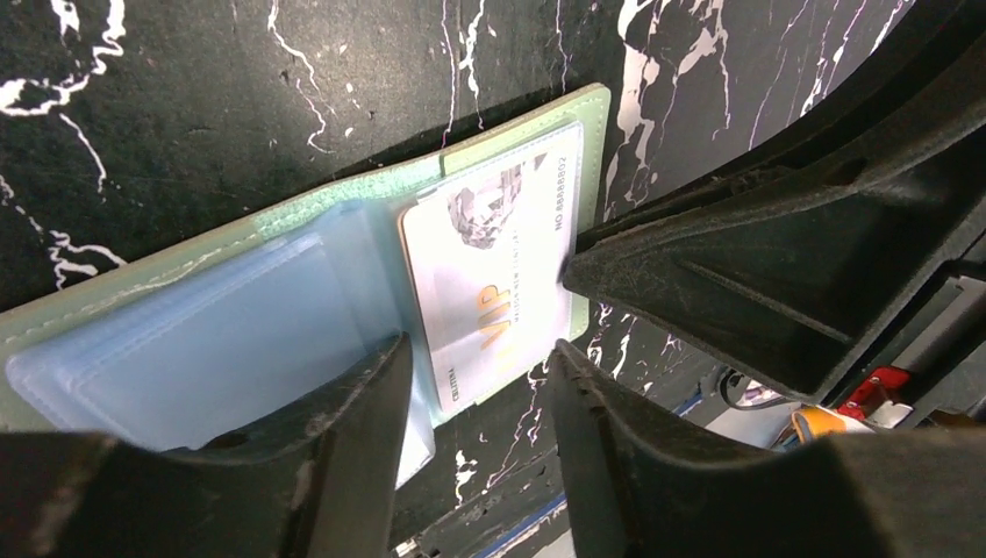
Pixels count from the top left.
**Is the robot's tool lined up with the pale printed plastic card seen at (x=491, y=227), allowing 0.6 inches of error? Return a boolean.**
false

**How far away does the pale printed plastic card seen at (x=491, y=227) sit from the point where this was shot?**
I'd estimate 5.5 inches.

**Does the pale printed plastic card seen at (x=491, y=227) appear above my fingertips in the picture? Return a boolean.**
True.

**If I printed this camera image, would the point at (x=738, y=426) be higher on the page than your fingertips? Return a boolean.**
False.

